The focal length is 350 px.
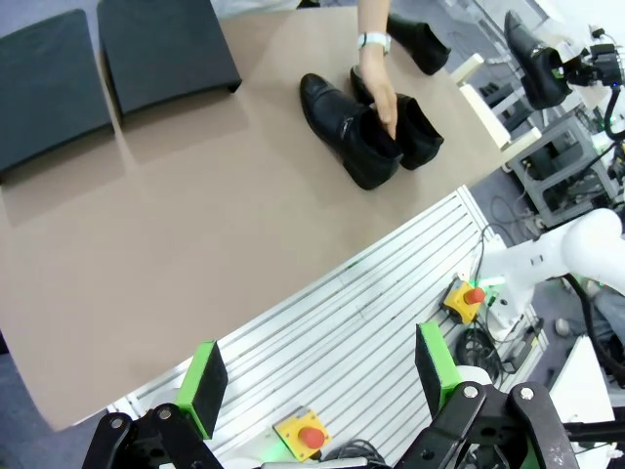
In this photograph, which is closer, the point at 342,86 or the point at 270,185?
the point at 270,185

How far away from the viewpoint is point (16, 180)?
42.3 cm

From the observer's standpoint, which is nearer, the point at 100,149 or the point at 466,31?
the point at 100,149

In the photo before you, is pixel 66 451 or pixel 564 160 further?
pixel 564 160

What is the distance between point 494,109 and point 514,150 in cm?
118.3

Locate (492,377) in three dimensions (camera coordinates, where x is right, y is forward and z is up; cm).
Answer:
(46.0, 78.5, -35.3)

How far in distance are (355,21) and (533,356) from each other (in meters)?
1.10

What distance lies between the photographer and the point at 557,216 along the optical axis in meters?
2.25

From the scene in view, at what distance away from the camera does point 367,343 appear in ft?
2.39

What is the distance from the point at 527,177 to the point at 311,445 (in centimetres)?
250.7

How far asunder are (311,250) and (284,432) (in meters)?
0.33

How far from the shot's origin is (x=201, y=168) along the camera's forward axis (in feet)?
1.83

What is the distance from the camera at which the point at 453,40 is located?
109.48 inches

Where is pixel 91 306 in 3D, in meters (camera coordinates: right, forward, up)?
(-0.315, 0.430, -0.094)

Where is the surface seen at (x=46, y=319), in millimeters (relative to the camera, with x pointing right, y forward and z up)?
(-381, 396, -112)

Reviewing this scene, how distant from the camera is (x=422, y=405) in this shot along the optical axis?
0.73 metres

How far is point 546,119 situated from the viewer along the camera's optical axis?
3.05 meters

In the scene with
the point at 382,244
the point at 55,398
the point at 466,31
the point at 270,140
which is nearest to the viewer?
the point at 55,398

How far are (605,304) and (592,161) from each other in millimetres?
995

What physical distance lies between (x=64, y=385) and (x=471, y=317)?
0.82m

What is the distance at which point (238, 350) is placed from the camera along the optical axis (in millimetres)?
628

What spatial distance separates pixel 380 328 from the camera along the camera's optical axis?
749 millimetres

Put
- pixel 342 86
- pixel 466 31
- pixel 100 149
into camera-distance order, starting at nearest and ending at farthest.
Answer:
pixel 100 149, pixel 342 86, pixel 466 31
